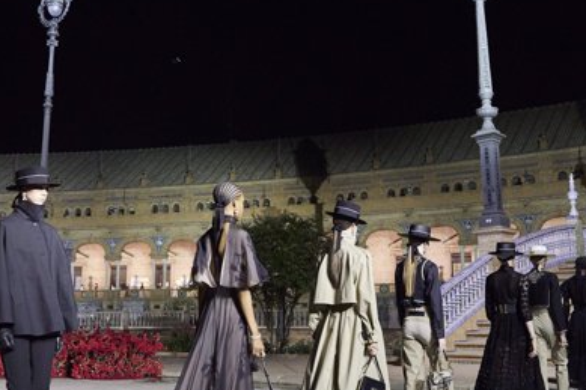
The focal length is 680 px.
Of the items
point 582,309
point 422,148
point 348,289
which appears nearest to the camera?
point 348,289

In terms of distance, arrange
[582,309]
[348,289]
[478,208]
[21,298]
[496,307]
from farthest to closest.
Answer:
[478,208]
[582,309]
[496,307]
[348,289]
[21,298]

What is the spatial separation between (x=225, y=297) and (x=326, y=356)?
54.0 inches

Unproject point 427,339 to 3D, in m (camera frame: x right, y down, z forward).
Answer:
(1.33, 1.44, 6.67)

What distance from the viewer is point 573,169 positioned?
44.7 meters

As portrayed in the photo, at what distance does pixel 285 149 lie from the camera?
2340 inches

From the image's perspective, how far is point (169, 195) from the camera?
56.9 metres

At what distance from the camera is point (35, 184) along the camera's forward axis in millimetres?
4551

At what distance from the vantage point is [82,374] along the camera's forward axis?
13.2 metres

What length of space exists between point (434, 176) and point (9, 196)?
34.8 metres

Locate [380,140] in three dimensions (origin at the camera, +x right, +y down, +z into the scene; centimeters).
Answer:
(738, -456, 5697)

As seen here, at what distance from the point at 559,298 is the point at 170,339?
1679 centimetres

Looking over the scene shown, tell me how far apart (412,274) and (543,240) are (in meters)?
14.0

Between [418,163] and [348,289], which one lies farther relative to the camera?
[418,163]

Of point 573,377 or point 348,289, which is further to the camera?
point 573,377

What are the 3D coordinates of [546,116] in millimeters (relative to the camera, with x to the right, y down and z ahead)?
(19017, -5871, 50669)

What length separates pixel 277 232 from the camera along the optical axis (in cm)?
2667

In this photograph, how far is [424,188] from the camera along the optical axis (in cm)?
5049

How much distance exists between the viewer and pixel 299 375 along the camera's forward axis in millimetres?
12880

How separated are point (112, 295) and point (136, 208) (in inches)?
447

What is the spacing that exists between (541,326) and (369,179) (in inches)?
1771

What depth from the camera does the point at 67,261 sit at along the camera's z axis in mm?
4511

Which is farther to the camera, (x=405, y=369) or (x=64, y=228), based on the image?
(x=64, y=228)
